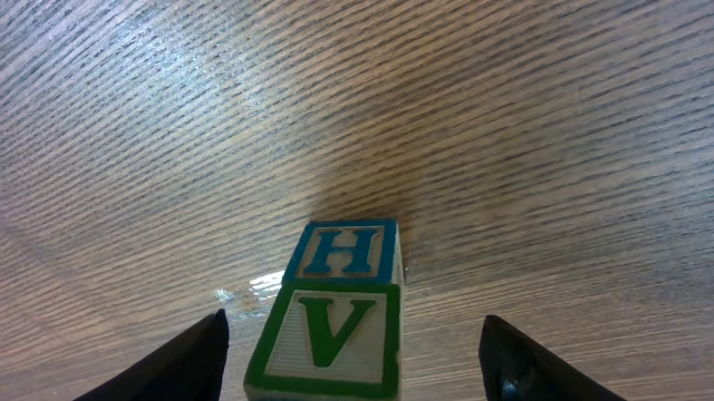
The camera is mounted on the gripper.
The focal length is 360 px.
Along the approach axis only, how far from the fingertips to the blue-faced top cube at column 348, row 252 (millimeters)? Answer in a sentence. Depth-wise, along the approach, the blue-faced top cube at column 348, row 252 lies in front of the fingers by 12 mm.
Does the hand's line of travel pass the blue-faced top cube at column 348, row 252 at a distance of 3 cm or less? Yep
